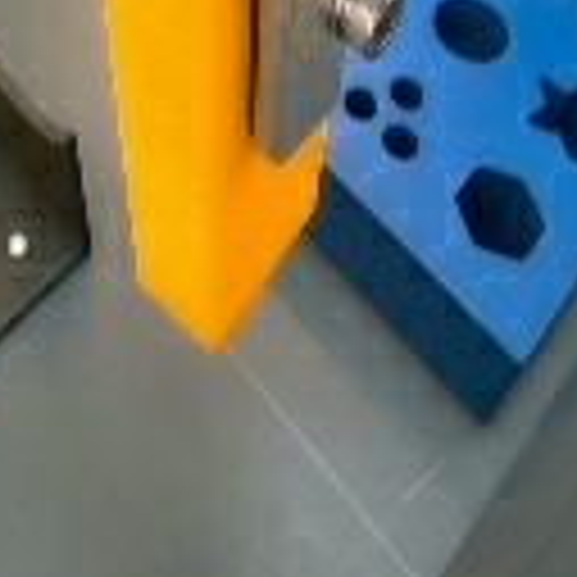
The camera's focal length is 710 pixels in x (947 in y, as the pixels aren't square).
The camera depth at the board at [511, 120] is 38.2 centimetres.
Measured in 3D, the distance from point [561, 170] to point [211, 502] is 21.4 centimetres.
Point [20, 370] lies at roughly 34.7 centimetres from the camera.
In this image, the depth of point [424, 365] is roughly 37.6 centimetres.
Checking point [188, 61] against point [211, 502], the farther from the camera turns out to be point [211, 502].
Looking through the camera, point [561, 170] is about 37.1 centimetres away.
